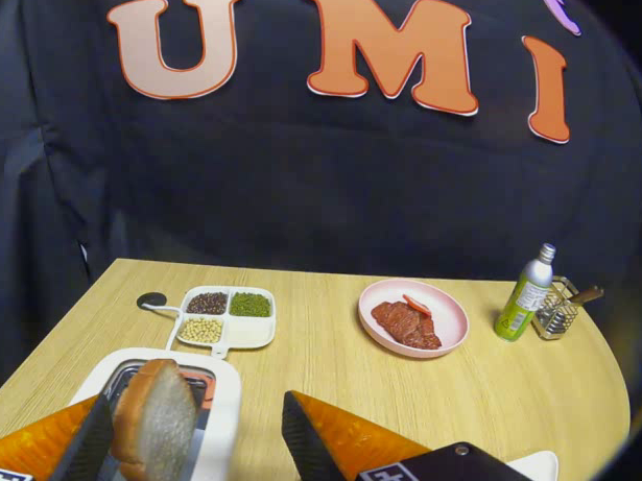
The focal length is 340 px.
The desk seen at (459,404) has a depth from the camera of 0.410 meters.
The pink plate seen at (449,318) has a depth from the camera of 0.593 meters.
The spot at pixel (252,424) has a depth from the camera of 0.342 meters.
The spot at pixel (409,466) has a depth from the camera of 0.075 meters.
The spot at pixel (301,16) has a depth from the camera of 0.569 meters.
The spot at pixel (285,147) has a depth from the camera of 0.718 meters.
